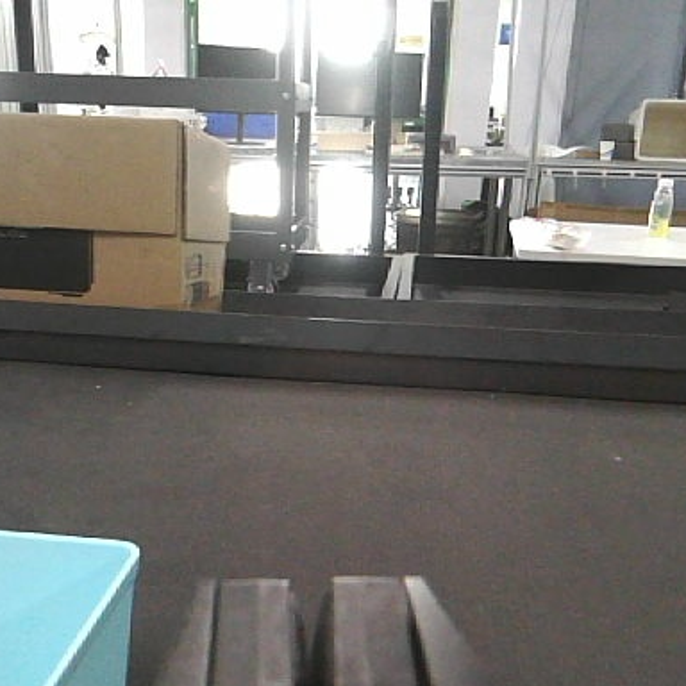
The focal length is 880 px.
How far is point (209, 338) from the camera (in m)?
1.04
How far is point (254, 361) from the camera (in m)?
1.05
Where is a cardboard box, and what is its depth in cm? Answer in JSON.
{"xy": [16, 206], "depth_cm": 106.0}
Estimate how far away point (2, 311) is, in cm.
105.9
